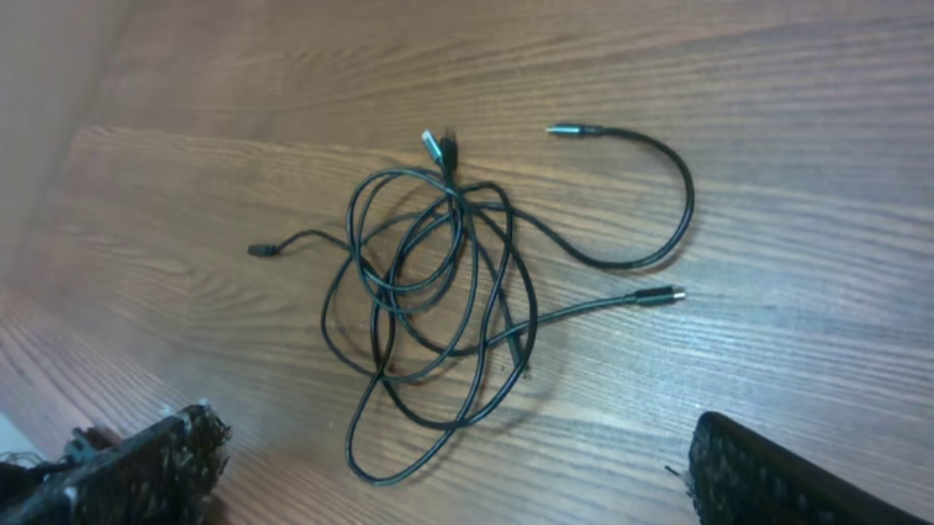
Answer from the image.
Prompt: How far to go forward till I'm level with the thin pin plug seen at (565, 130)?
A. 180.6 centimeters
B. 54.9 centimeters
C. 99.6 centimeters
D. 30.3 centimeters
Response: D

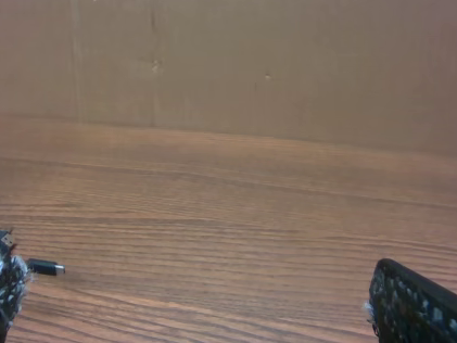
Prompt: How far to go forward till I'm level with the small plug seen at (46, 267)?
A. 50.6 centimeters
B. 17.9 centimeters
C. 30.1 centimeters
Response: B

